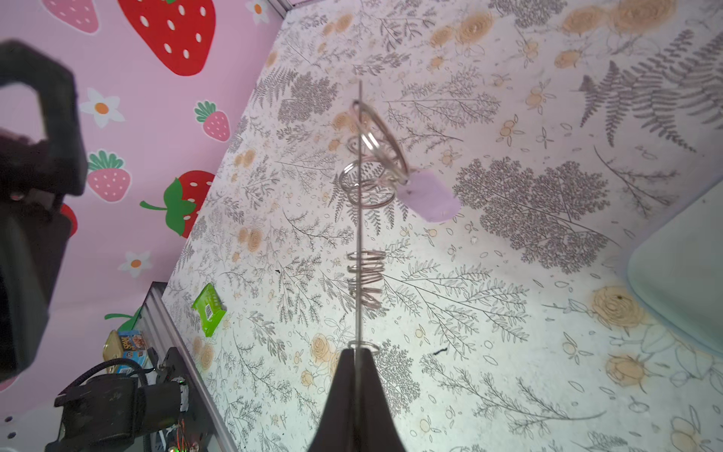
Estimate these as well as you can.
Please tell me the depth of the point at (188, 250) as seen from the camera. Tell me briefly.
Roughly 574 millimeters.

Please report the distance between the lens and the point at (433, 432). Tell me briefly.
225 millimeters or so.

What's the depth of the point at (231, 209) in this frame? Answer in a sentence.
The camera is 517 millimeters from the point at (231, 209).

I want to know how far the point at (203, 27) is from the camera. Tell me briefly.
Approximately 558 millimeters.

Identify the one closer to the camera: the point at (511, 29) or the point at (69, 186). Answer in a sentence.
The point at (69, 186) sits closer.

Length of the straight line joining the point at (188, 250) and the point at (189, 236)? Tell me briefly.
Straight line: 37 millimeters.

Distance of the point at (433, 432) relative to the point at (69, 186)? Tell me briefly.
Estimated: 305 millimeters.

